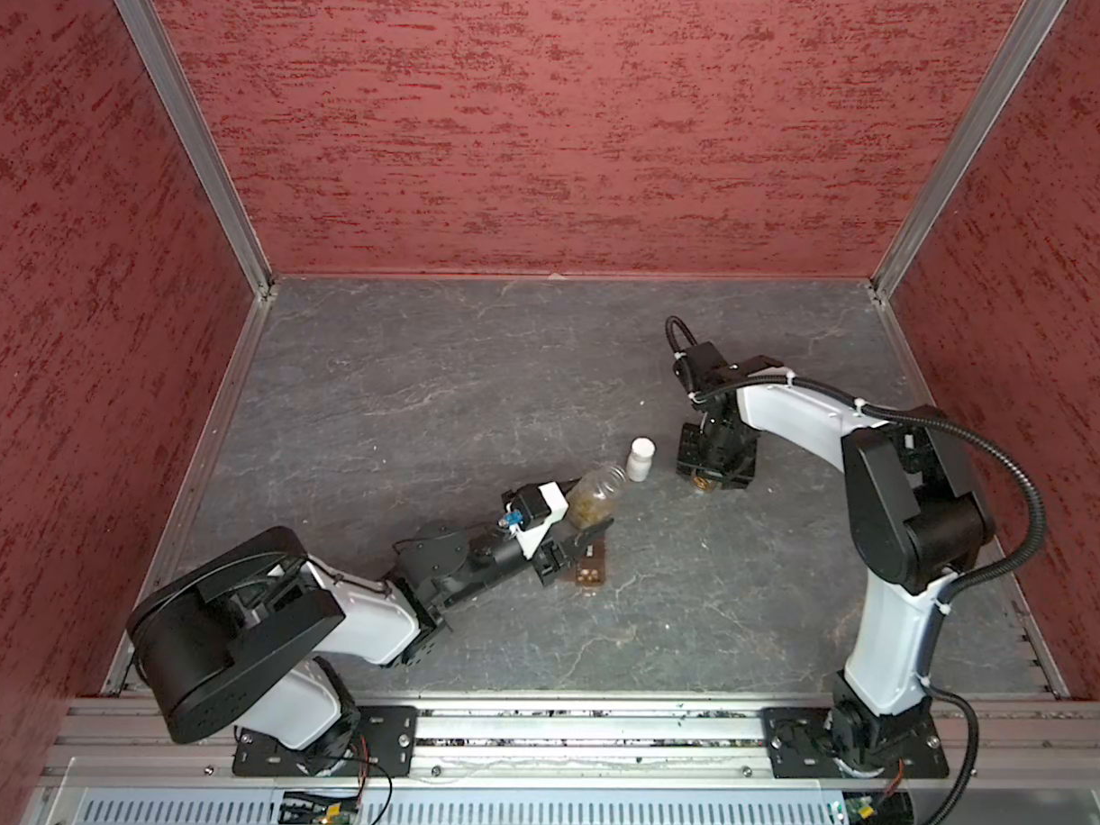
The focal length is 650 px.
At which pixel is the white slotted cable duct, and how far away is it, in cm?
(817, 809), 72.3 cm
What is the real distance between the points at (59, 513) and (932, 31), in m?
1.279
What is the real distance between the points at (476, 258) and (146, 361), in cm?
57.1
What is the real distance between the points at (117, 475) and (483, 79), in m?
0.744
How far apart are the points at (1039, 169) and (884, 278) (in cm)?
36.7
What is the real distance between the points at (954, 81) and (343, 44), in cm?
88.9
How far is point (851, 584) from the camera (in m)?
0.886
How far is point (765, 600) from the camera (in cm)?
86.9
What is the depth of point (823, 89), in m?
0.967
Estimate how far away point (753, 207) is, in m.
1.139
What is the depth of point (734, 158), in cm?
105.6
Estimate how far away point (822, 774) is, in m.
0.736
